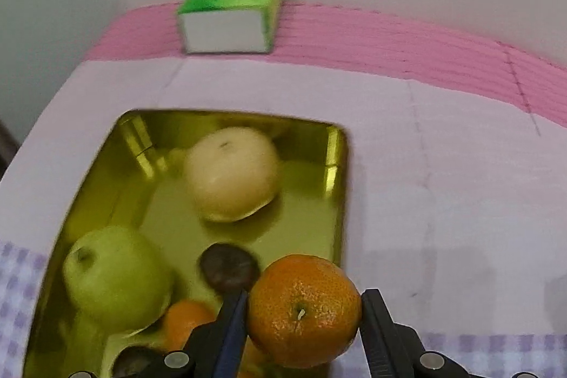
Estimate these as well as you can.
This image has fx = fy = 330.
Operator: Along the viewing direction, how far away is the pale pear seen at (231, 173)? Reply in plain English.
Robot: In camera coordinates, the pale pear seen at (231, 173) has a depth of 20.2 centimetres.
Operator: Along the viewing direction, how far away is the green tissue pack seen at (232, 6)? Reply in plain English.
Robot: In camera coordinates, the green tissue pack seen at (232, 6) has a depth of 28.2 centimetres.
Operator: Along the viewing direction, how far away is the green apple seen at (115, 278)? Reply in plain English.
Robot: In camera coordinates, the green apple seen at (115, 278) has a depth of 15.3 centimetres.
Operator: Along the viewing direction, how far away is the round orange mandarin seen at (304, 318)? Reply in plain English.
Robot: In camera coordinates, the round orange mandarin seen at (304, 318) has a depth of 10.1 centimetres.
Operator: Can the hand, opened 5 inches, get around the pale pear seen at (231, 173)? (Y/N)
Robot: Y.
